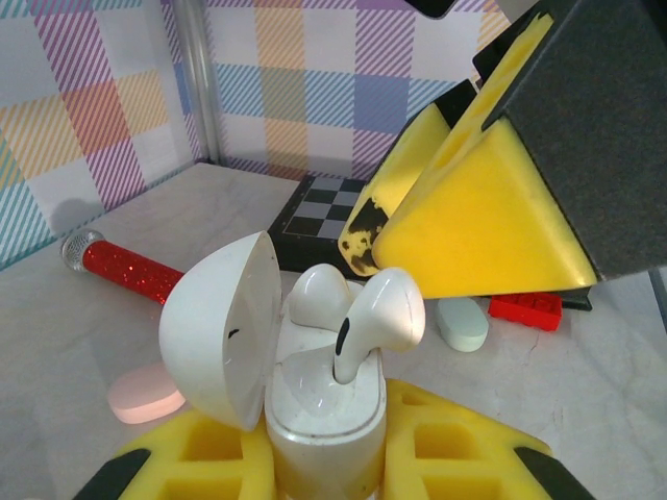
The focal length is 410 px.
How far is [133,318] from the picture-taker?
421 millimetres

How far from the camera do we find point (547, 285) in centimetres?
7.5

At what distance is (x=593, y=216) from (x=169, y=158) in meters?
0.761

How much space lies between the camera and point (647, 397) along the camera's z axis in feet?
1.100

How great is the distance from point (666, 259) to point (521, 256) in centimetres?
2.5

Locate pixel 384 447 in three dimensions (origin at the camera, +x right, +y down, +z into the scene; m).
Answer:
(0.009, 0.032, 0.066)

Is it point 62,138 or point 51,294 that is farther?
point 62,138

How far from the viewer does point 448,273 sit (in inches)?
3.32

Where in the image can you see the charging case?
[323,423]

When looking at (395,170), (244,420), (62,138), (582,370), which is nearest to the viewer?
(244,420)

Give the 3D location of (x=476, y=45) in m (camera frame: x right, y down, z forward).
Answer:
(0.202, -0.279, 0.549)

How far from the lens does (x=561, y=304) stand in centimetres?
42.6

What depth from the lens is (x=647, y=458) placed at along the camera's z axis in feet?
0.963

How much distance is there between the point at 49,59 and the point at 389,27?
454 millimetres

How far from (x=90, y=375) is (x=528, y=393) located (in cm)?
38.0

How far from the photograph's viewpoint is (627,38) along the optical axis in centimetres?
6.8

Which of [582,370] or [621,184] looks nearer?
[621,184]

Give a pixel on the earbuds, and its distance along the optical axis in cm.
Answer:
(370,313), 6.6 cm

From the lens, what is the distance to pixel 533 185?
0.229ft
